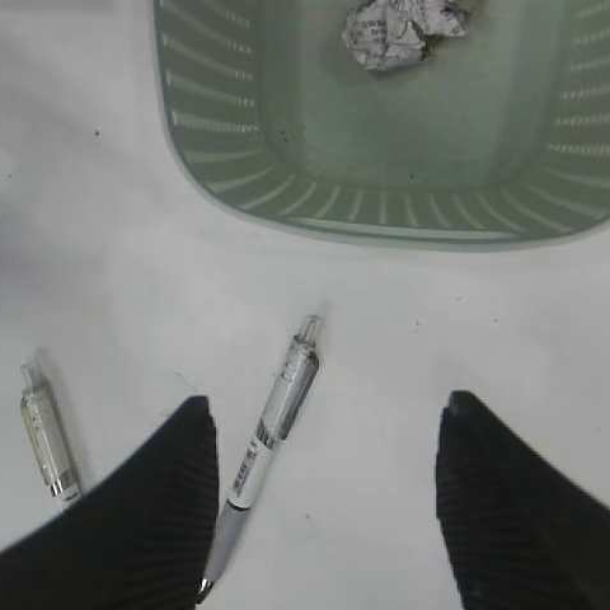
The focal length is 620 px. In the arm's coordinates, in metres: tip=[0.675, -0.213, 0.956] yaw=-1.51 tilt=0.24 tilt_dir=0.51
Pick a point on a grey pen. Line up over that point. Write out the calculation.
Grey pen: pixel (299, 369)
Where the gripper would land: (354, 263)
Gap right in the picture ≈ -0.024 m
Gap up in the picture ≈ -0.046 m
Picture right, in the arm's axes = (cos(yaw), sin(yaw)) = (cos(-1.51), sin(-1.51)) = (0.061, -0.998)
Picture up, in the arm's axes = (-sin(yaw), cos(yaw)) = (0.998, 0.061)
Move = gap right * picture right + gap up * picture up = -0.024 * (0.061, -0.998) + (-0.046) * (0.998, 0.061) = (-0.047, 0.021) m
Target = tip + move = (0.675, -0.213) + (-0.047, 0.021) = (0.628, -0.192) m
Distance to move = sqrt((-0.047)^2 + 0.021^2) = 0.051 m
Lined up already (within 0.02 m)? 0.051 >= 0.02, so no
